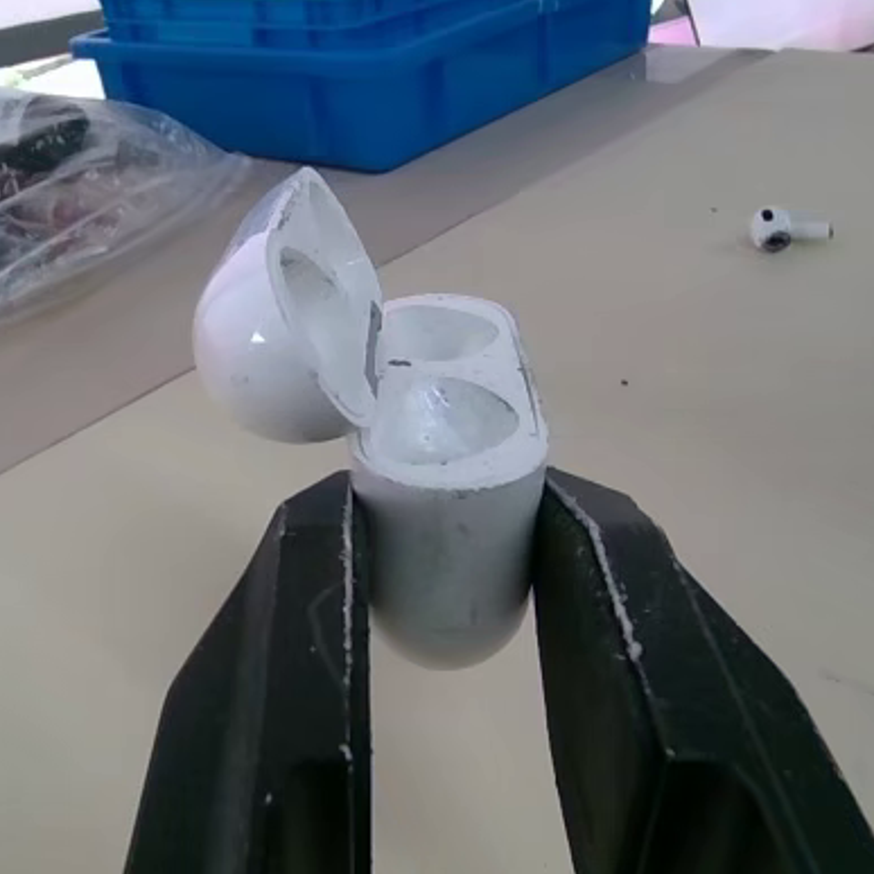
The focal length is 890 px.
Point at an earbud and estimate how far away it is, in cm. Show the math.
Position in the image: (773, 229)
Endpoints: (750, 230), (832, 230)
Apparent size = 832 - 750 = 82 px
Real size ≈ 3.1 cm
Distance = focal length * real size / apparent size = 890 * 3.1 / 82 = 33.6 cm
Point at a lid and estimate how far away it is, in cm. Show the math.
Position in the image: (321, 274)
Endpoints: (284, 183), (374, 407)
Apparent size = sqrt((374 - 284)^2 + (407 - 183)^2) = 241 px
Real size ≈ 2.5 cm
Distance = focal length * real size / apparent size = 890 * 2.5 / 241 = 9.2 cm
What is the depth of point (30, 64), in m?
0.735
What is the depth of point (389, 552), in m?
0.087
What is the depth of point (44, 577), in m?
0.203
